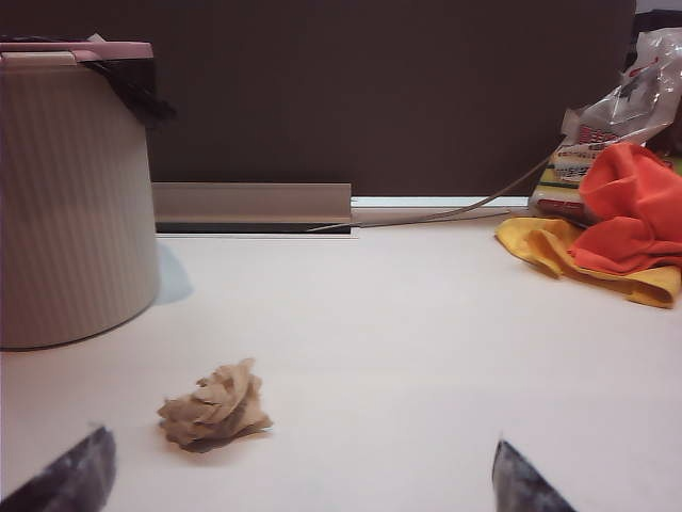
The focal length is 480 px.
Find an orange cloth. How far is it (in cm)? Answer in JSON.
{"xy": [631, 191], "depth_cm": 58.1}
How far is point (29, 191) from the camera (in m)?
0.389
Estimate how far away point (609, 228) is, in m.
0.585
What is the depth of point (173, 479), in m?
0.313
